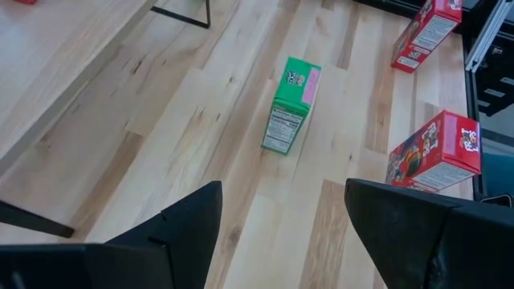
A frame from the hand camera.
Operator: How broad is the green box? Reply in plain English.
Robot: The green box has a width of 4.1 centimetres.
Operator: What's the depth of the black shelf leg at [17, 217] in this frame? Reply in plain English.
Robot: From where the picture was taken, the black shelf leg at [17, 217] is about 28.0 centimetres away.
